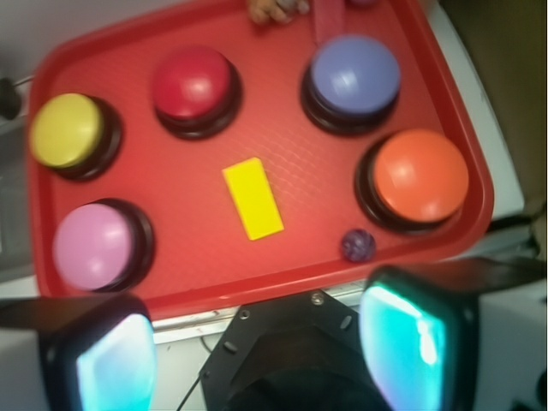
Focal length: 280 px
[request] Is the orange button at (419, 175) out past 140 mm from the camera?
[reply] Yes
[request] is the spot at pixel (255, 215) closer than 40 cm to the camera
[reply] Yes
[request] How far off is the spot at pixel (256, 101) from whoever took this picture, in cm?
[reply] Roughly 26.3 cm
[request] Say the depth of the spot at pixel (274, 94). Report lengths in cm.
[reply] Roughly 26.3 cm
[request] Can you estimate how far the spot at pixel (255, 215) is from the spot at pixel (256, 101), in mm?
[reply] Roughly 110 mm
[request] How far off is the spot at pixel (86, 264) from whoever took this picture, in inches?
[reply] Roughly 8.8 in
